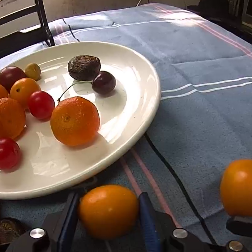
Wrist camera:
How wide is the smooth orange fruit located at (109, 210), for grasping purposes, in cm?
3.7

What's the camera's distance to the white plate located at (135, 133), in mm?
135

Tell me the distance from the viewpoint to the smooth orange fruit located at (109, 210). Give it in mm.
105

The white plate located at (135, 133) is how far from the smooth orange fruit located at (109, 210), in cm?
5.9

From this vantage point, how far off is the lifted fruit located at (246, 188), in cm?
8.3

